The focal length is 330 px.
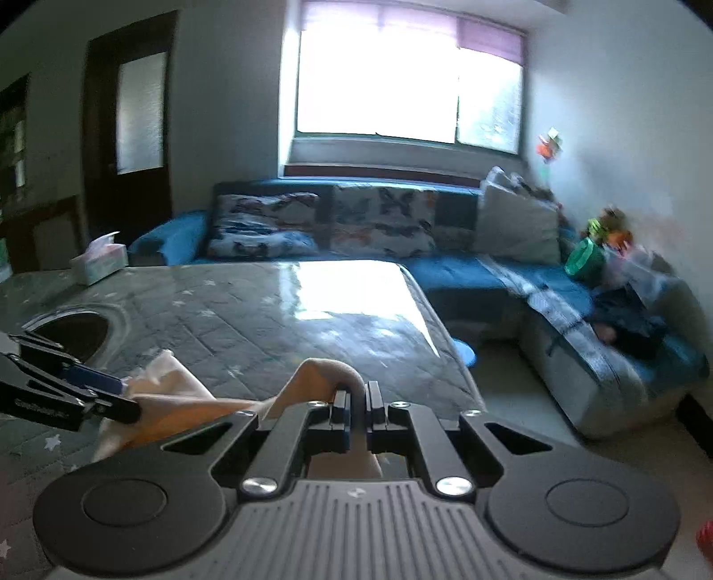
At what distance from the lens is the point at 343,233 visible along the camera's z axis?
186.3 cm

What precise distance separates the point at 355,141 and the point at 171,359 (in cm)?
257.6

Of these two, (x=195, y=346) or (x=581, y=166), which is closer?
(x=195, y=346)

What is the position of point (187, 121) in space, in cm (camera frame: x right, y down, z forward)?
(-112.7, -124.9, 174.0)

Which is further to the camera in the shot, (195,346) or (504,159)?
(504,159)

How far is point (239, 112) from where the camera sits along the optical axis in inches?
69.37

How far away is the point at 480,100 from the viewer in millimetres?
2409

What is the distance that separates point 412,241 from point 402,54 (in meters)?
1.829

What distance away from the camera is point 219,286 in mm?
564

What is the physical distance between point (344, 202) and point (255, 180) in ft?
2.066

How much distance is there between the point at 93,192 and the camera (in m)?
1.918

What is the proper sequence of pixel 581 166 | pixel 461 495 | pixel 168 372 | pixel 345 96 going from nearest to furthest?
pixel 461 495
pixel 168 372
pixel 581 166
pixel 345 96

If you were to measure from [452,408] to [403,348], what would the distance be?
0.114m

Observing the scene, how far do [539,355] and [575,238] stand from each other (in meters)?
1.000

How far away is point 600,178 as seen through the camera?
5.412ft

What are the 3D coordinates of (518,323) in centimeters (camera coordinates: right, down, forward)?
(82.3, 7.1, 154.0)

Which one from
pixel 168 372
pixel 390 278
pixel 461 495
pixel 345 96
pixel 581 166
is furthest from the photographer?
pixel 345 96

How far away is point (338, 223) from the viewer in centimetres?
189.7

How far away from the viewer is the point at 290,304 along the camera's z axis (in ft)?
1.677

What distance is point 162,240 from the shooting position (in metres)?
1.310

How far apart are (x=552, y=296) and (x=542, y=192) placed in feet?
4.215

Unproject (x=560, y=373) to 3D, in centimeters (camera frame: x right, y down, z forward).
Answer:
(86.5, 27.3, 119.7)
